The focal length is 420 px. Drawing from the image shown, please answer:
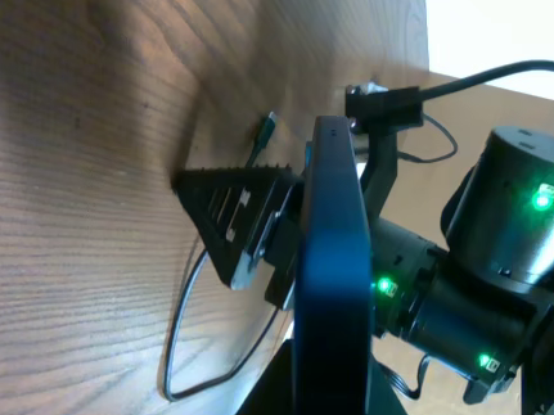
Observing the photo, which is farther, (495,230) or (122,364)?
(122,364)

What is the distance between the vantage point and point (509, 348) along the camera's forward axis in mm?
181

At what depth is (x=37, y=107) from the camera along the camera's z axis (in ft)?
0.559

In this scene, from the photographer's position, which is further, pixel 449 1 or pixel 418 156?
pixel 418 156

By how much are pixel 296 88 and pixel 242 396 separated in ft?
1.261

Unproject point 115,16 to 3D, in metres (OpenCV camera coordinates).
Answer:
(-0.067, -0.080, 0.185)

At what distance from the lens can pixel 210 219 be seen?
0.233 metres

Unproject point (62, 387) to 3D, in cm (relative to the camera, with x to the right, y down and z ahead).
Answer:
(-11.4, 9.7, 23.7)

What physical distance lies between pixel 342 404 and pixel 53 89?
0.166 meters

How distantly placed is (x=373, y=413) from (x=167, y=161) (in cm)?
21.1

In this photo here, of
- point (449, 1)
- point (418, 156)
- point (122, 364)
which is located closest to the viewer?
point (122, 364)

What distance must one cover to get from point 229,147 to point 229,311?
174 mm

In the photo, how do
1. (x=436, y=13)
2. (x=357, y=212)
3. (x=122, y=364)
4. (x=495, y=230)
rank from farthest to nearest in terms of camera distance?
(x=436, y=13)
(x=122, y=364)
(x=495, y=230)
(x=357, y=212)

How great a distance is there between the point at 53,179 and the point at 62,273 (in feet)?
0.161

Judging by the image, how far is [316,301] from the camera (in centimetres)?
5.9

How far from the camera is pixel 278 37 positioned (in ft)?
1.002

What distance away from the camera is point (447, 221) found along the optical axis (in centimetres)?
20.9

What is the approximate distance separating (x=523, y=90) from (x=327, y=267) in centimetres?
98.4

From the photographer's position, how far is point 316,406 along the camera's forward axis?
0.196ft

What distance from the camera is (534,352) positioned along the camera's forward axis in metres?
0.185

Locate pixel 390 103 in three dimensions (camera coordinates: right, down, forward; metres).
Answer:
(0.064, -0.059, 0.230)

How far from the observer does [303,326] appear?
0.059 m

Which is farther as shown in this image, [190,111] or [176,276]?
[176,276]
